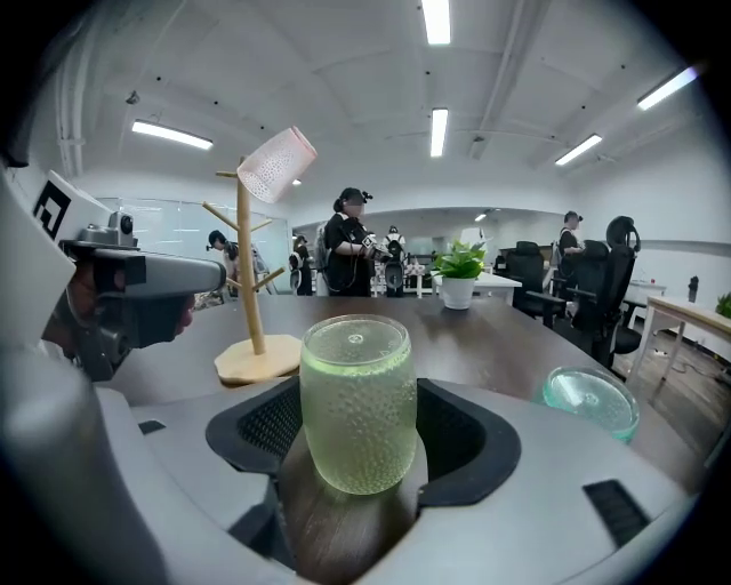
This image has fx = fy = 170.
### Do you have the green cup in sight? Answer in JSON.
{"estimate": true}

